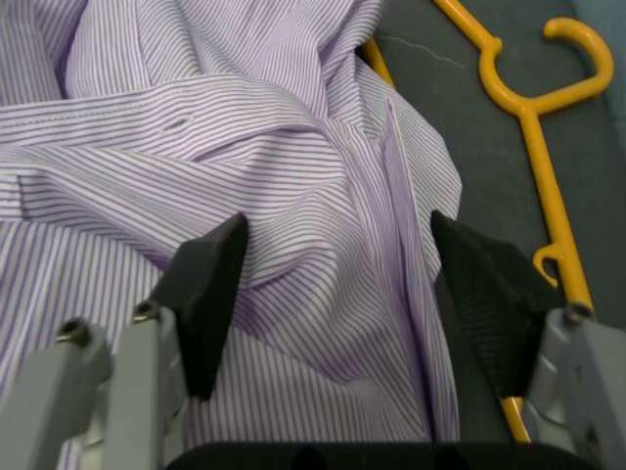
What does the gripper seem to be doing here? It seems to be handling a piece of clothing, perhaps to put it on a hanger.
which is deeper pixel (297, 160) or pixel (163, 247) Pixel (297, 160).
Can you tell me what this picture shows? A gripper with black fingertips is held over a crumpled purple and white striped shirt, with a yellow hanger lying on a dark surface beside it.
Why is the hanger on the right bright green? The hanger on the right is actually yellow, not green.
